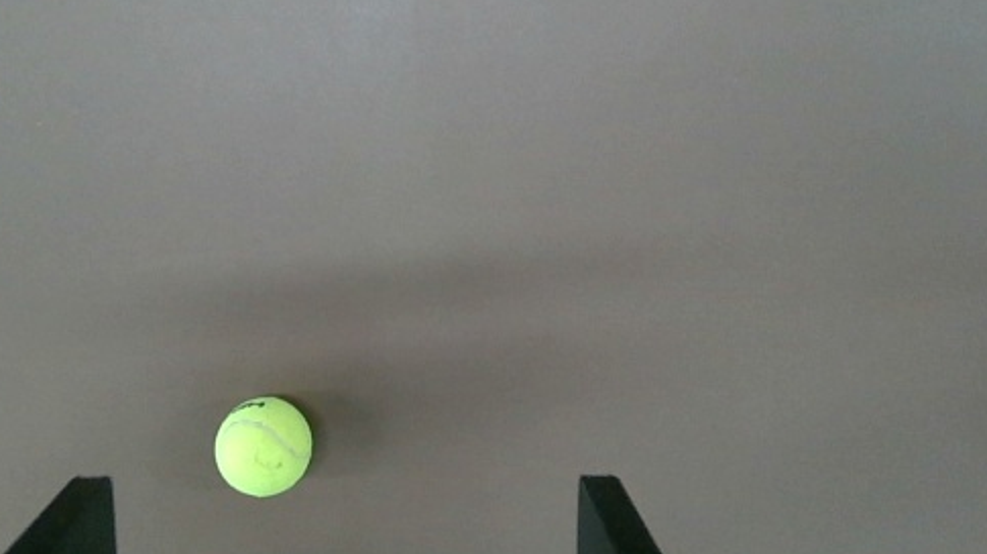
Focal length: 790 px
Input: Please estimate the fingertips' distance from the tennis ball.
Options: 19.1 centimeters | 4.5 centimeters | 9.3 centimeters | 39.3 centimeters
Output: 39.3 centimeters
